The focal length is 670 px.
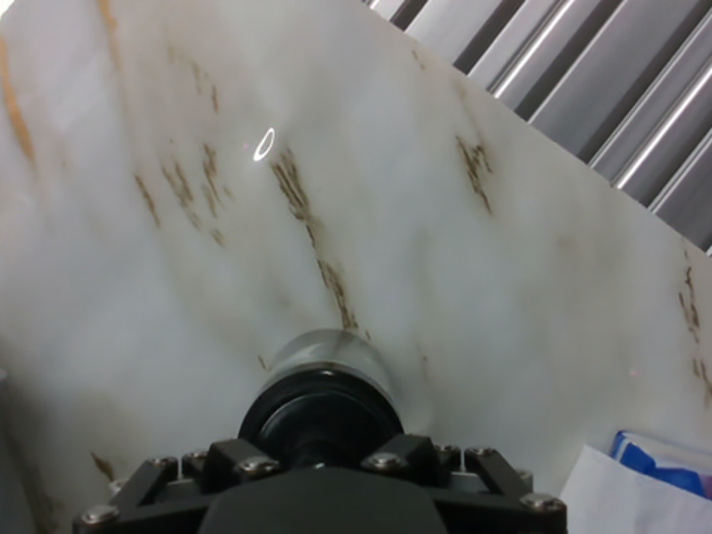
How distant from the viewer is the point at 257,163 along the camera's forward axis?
13.65 inches

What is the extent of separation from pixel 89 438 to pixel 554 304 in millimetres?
256

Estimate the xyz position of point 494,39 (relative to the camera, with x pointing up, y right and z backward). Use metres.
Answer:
(0.117, 0.071, -0.348)

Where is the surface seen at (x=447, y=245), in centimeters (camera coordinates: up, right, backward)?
(1.1, 4.8, -35.1)

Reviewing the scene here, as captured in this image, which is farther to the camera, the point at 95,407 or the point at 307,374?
the point at 95,407

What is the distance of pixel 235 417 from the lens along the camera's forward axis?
35.5 centimetres

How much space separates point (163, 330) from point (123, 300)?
0.026 meters

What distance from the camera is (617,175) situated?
1.164 ft

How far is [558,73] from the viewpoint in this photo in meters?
0.350

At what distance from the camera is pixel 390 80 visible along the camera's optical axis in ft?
1.133

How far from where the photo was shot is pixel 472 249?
352 millimetres

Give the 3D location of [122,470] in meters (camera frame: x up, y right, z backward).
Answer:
(-0.109, -0.125, -0.356)

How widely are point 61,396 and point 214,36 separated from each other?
206mm

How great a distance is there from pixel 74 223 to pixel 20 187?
0.034m

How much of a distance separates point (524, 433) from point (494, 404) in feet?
0.073

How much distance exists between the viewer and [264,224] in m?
0.349

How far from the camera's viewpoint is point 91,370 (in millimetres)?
352

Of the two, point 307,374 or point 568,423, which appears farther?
point 568,423

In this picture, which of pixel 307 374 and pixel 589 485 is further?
pixel 589 485

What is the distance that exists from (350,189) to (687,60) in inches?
7.30

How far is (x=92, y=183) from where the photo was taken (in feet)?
1.133
